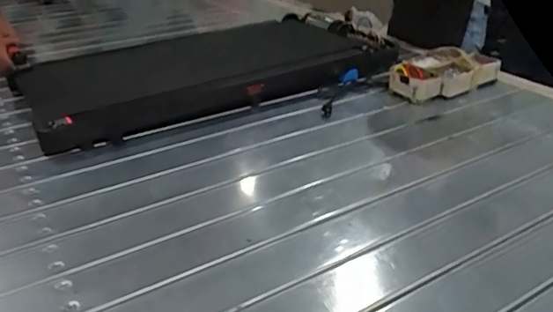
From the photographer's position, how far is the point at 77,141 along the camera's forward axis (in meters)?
1.138

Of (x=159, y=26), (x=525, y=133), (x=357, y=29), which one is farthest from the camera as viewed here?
(x=159, y=26)

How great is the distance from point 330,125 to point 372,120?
10.7 cm

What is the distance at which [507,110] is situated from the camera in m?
1.295

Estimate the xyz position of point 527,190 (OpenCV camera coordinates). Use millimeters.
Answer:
(491, 68, 973)

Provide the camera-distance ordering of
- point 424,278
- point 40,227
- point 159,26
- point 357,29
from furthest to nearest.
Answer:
1. point 159,26
2. point 357,29
3. point 40,227
4. point 424,278

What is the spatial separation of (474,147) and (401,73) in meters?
0.358

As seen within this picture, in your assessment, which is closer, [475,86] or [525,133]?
[525,133]

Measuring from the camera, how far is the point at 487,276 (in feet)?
2.432

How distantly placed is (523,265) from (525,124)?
572 millimetres

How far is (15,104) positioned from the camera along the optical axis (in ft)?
4.450

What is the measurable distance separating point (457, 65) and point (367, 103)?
282 millimetres

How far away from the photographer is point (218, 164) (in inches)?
43.00

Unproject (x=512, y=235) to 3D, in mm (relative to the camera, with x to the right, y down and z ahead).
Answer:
(396, 134, 836)

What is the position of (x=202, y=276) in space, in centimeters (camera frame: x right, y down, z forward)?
(-11.3, 18.3, 75.5)

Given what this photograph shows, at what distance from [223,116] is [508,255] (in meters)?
0.774

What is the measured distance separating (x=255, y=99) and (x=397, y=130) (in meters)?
0.382

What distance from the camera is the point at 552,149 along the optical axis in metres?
1.107

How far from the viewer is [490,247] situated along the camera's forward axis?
80.7 cm

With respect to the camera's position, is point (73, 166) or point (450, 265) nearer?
point (450, 265)

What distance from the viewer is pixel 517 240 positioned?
2.685 feet

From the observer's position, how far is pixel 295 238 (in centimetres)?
84.3

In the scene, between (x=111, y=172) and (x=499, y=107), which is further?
(x=499, y=107)
